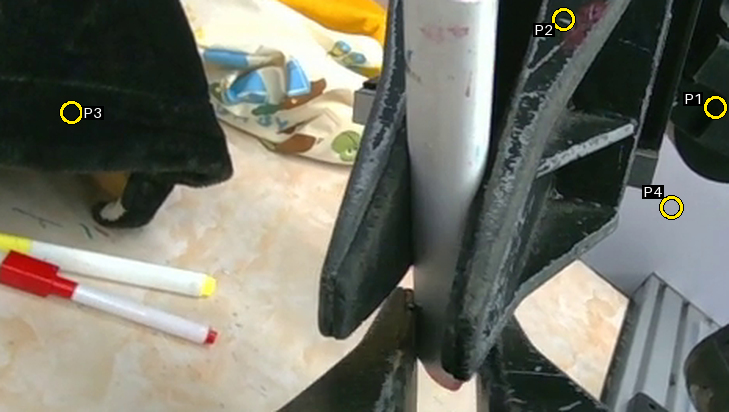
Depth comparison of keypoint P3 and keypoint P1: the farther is keypoint P3.
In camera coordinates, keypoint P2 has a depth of 0.113 m.
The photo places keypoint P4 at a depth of 0.652 m.
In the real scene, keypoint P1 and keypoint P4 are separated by 0.480 m, point to point.
